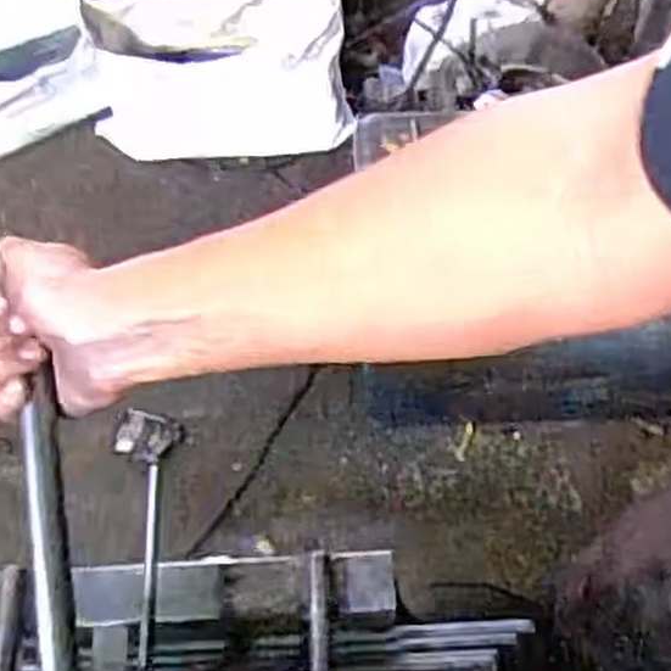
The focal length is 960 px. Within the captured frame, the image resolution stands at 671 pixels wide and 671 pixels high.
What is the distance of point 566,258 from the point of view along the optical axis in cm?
32.6

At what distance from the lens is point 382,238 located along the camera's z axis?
1.225 ft

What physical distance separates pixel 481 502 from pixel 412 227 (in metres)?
1.054

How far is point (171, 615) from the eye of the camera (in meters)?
0.650

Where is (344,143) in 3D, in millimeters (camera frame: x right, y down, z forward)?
(15, -336, 1665)

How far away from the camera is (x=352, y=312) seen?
0.385m

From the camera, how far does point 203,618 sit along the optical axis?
64.8 cm

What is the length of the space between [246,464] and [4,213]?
2.265 ft

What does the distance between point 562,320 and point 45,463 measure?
27.8 centimetres

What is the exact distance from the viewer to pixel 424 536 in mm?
1369

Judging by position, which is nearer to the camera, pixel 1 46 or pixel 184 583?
pixel 184 583

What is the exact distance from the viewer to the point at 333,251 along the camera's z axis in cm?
38.8

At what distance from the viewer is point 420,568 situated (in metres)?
1.363

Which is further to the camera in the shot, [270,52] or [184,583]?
[270,52]

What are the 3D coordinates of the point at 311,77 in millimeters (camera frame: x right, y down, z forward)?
(-38, -404, 1493)

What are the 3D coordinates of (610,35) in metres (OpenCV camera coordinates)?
(0.477, -0.520, 1.643)

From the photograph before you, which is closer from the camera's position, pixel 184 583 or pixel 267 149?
pixel 184 583

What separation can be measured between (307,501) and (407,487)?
0.466 ft

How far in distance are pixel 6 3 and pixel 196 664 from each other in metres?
1.324

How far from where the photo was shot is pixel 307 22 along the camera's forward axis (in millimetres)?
1443

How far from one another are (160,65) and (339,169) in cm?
38.5

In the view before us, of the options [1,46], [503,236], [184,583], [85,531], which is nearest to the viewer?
[503,236]

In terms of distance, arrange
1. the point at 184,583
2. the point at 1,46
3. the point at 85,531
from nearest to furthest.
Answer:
the point at 184,583 → the point at 85,531 → the point at 1,46
